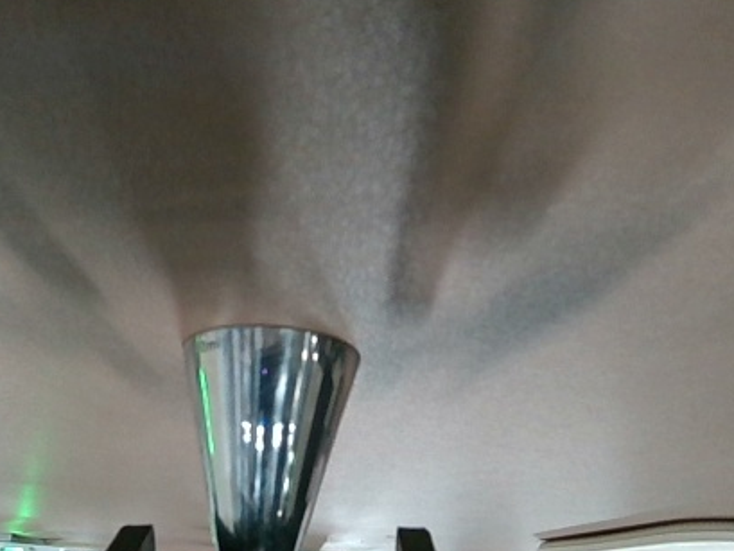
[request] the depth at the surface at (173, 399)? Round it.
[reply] Approx. 8 inches.
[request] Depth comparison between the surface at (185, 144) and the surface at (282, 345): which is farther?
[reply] The surface at (282, 345).
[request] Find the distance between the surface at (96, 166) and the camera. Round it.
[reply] Approx. 3 inches.
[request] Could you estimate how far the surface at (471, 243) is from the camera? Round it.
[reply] Approx. 4 inches.
